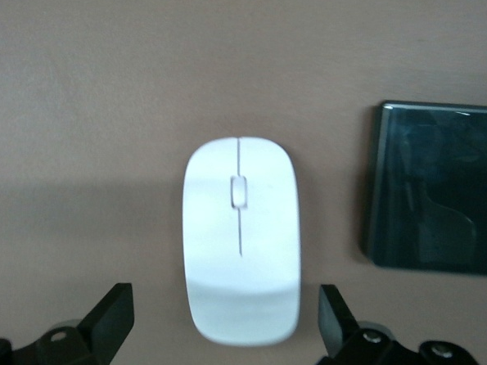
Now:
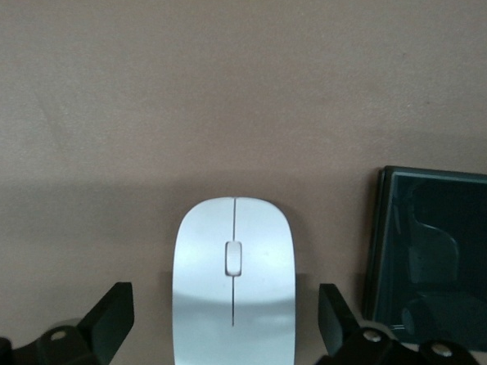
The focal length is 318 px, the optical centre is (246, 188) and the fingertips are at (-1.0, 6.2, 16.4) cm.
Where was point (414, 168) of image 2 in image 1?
[408, 101]
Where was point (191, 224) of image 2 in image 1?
[196, 163]
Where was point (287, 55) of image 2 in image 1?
out of view
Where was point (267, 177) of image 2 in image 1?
[267, 118]
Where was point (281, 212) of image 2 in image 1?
[283, 148]
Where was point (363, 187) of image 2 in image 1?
[358, 124]
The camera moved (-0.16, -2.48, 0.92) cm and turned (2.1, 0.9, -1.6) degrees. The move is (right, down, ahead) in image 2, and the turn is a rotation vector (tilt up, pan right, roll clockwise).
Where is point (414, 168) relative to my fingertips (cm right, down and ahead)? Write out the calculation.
Match in image 1: (408, 101)
Lens distortion: small
Corrected for the turn = (408, 101) rotated by (-2.1, -0.9, 1.6) degrees = (402, 118)
Shift in y = 118 − 168 = -50 px
Pixels from centre = 118 − 188 = -70 px
Depth = (focal length × move down − pixels from centre × move ahead) / shift = (318 × (-2.48) − (-70) × 0.92) / (-50) = (-788.64 − (-64.4)) / (-50) = -724.24 / (-50) = 14.5 cm
Right of the camera = (x − centre x) × depth / focal length = (414 − 246) × 14.5 / 318 = 7.7 cm
Down from the camera = (y − centre y) × depth / focal length = (168 − 188) × 14.5 / 318 = -0.9 cm
Offset = (right, down, depth) − fingertips = (7.7, -0.9, 14.5) − (-1.0, 6.2, 16.4) = (8.7, -7.1, -1.9) cm
Between the fingers? no
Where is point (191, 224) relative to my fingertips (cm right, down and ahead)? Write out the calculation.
Match in image 1: (196, 163)
Lens distortion: small
Corrected for the turn = (196, 163) rotated by (-2.1, -0.9, 1.6) degrees = (192, 173)
Shift in y = 173 − 224 = -51 px
Pixels from centre = 173 − 188 = -15 px
Depth = (focal length × move down − pixels from centre × move ahead) / shift = (318 × (-2.48) − (-15) × 0.92) / (-51) = (-788.64 − (-13.8)) / (-51) = -774.84 / (-51) = 15.2 cm
Right of the camera = (x − centre x) × depth / focal length = (191 − 246) × 15.2 / 318 = -2.6 cm
Down from the camera = (y − centre y) × depth / focal length = (224 − 188) × 15.2 / 318 = 1.7 cm
Offset = (right, down, depth) − fingertips = (-2.6, 1.7, 15.2) − (-1.0, 6.2, 16.4) = (-1.6, -4.5, -1.2) cm
Between the fingers? no
